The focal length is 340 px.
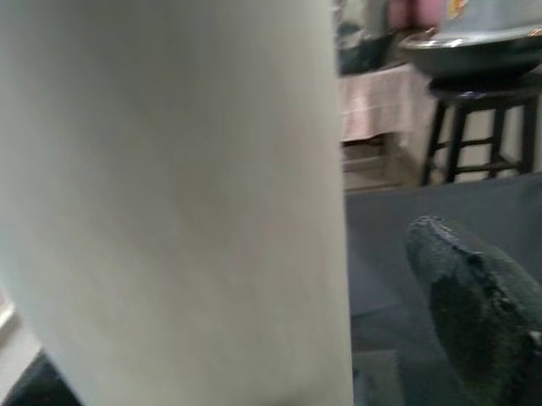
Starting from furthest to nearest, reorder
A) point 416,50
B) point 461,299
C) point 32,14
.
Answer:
point 416,50 > point 461,299 > point 32,14

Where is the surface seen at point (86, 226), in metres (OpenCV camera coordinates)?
(-0.024, 0.003, 0.043)

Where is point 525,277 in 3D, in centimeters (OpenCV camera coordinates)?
(4.6, 1.4, 6.2)

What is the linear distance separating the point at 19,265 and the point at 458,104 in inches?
35.00

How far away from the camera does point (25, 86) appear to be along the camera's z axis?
0.036m

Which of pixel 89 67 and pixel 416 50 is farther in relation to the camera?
pixel 416 50

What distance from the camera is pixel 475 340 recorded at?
6.6 centimetres

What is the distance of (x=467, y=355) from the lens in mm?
67

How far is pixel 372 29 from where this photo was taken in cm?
86.1

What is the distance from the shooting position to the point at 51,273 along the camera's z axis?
1.86 inches

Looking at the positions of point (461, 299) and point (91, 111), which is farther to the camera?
point (461, 299)

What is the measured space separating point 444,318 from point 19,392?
8.3 cm

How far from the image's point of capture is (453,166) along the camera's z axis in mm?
797

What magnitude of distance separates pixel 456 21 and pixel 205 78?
86.9 centimetres

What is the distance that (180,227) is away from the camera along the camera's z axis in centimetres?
4.4

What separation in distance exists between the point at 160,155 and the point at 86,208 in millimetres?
12

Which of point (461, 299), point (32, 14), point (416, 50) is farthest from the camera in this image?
point (416, 50)

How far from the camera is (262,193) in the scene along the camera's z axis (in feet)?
0.140

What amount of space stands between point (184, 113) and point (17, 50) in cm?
1.8

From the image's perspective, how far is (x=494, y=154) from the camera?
83.9 centimetres

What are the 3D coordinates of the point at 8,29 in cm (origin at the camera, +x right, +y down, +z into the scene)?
(-2.6, -1.7, 3.4)

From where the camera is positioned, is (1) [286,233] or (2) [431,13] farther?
(2) [431,13]

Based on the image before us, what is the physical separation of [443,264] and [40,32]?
0.254 ft
